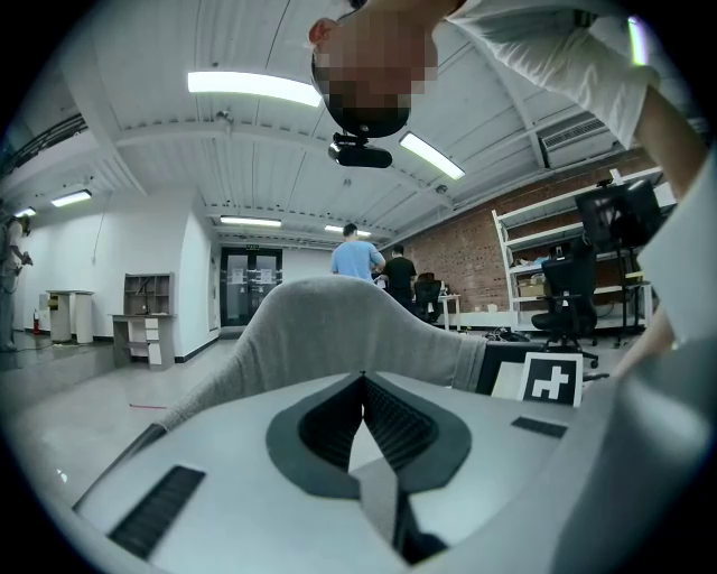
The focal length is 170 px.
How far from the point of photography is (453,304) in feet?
11.385

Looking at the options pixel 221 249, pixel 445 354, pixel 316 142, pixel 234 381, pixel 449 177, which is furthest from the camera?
pixel 221 249

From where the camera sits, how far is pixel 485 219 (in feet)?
9.057

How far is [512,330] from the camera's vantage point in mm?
1983

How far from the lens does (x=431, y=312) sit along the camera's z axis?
266.8 cm

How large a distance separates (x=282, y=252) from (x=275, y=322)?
4716mm

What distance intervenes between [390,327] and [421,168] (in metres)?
3.103

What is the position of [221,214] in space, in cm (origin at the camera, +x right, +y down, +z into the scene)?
(-282.2, -151.6, 272.5)

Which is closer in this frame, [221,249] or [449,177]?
[449,177]

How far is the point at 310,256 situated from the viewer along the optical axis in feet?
15.575

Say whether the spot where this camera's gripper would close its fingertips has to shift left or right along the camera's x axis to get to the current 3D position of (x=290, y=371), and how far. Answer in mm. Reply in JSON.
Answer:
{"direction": "left", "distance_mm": 127}

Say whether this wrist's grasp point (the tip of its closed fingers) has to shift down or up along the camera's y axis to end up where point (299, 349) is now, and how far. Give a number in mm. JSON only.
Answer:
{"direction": "down", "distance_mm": 58}

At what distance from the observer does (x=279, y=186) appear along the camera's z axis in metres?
2.609

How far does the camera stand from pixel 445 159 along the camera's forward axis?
1758 mm

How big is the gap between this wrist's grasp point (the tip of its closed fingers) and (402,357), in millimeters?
267

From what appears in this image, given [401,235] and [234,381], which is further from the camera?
[401,235]

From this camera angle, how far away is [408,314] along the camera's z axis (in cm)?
37.3

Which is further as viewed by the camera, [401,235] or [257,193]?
[401,235]

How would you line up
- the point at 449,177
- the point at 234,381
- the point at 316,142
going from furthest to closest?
the point at 449,177 > the point at 316,142 > the point at 234,381

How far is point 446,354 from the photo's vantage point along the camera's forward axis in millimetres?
316

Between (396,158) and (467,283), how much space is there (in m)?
2.756

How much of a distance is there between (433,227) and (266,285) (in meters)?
4.654

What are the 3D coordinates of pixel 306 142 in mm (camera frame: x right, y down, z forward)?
(-649, -1801, 1649)

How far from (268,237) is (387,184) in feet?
10.756

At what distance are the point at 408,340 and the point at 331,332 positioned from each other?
16.7 centimetres

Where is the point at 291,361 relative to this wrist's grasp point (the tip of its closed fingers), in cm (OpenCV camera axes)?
(-12.6, 7.6, 16.3)

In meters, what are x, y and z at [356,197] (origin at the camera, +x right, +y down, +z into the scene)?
(-0.044, -1.885, 3.252)
